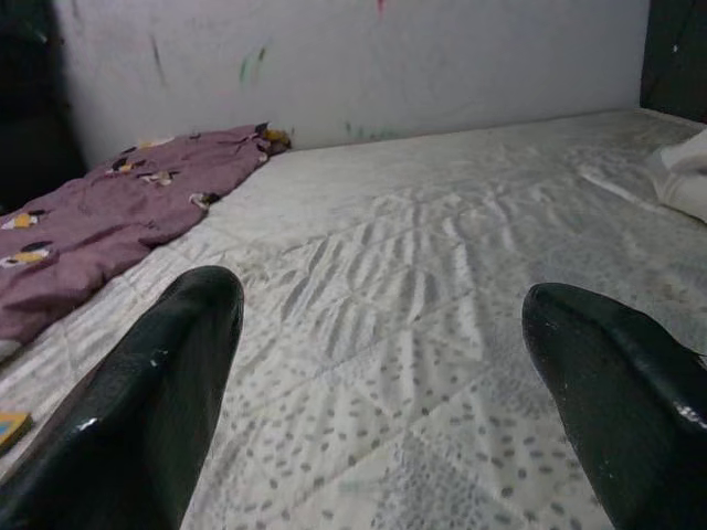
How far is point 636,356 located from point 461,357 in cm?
35.5

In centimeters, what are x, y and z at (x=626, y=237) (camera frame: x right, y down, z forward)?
(35.9, -3.7, 59.0)

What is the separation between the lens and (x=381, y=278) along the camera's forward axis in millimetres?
574

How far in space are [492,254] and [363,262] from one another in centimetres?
17.3

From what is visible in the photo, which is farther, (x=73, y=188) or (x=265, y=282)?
(x=73, y=188)

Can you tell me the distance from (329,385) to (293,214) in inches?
20.52

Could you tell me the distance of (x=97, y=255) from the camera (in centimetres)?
74.7

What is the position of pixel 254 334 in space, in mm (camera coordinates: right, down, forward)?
(-112, 76, 499)

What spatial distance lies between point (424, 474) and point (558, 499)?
83 mm

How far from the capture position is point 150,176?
1258 mm

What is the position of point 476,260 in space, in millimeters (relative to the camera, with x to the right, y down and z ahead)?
(158, -7, 588)

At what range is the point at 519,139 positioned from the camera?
1.174 meters

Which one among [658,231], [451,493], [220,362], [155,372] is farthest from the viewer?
[658,231]

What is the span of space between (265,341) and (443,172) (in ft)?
2.146

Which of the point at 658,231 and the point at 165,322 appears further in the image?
the point at 658,231

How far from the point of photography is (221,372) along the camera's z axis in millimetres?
90

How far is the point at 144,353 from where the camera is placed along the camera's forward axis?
65 millimetres

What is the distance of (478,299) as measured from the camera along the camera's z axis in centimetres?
49.7

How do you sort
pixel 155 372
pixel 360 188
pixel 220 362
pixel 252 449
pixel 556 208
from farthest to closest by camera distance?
1. pixel 360 188
2. pixel 556 208
3. pixel 252 449
4. pixel 220 362
5. pixel 155 372

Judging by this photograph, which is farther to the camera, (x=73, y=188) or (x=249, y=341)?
(x=73, y=188)

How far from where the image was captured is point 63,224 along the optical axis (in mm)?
995

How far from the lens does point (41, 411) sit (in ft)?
1.425

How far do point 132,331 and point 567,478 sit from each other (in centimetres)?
30.1
